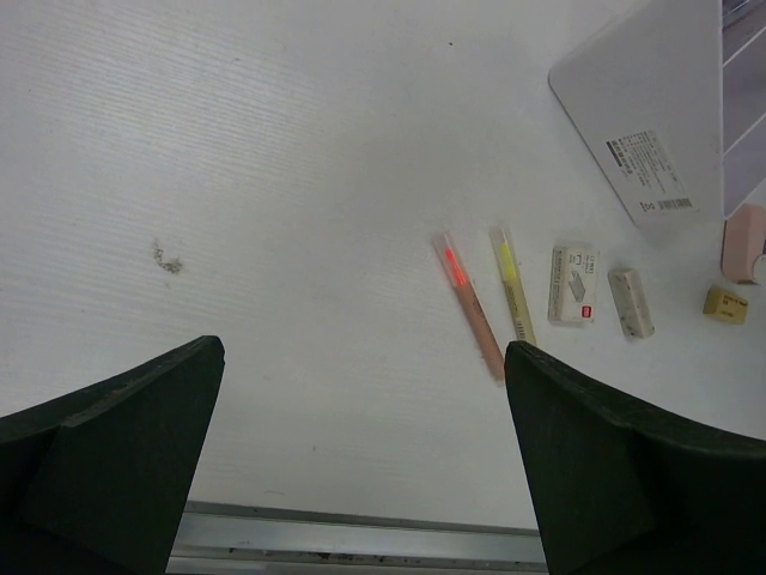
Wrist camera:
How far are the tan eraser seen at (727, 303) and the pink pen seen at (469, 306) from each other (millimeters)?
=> 233 mm
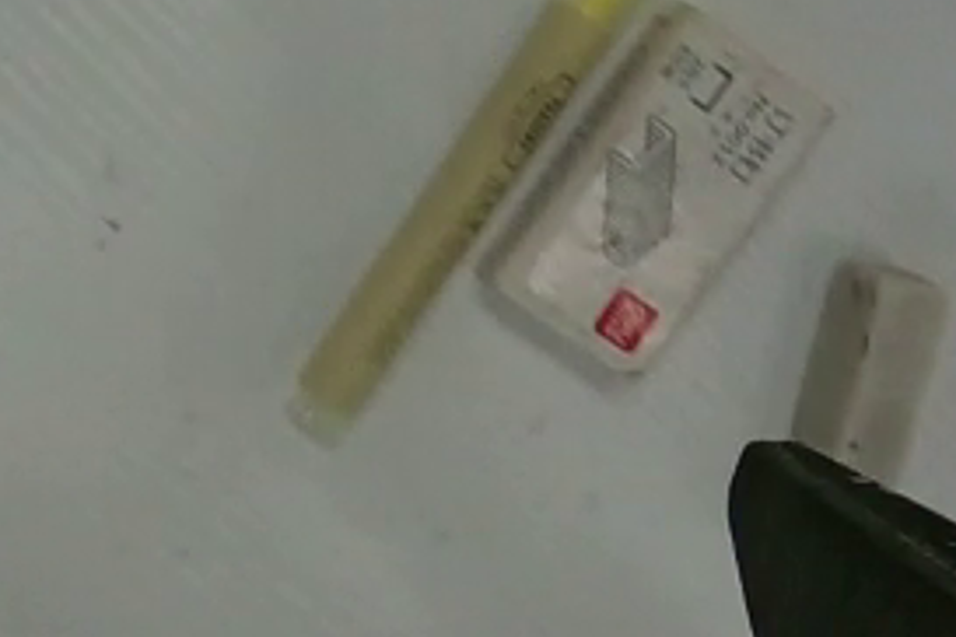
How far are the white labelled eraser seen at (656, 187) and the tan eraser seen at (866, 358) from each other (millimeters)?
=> 44 mm
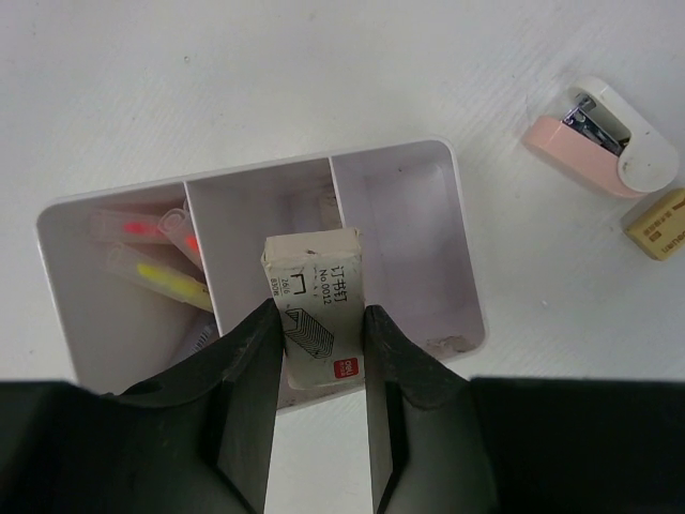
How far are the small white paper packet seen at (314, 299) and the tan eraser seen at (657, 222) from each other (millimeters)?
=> 190 mm
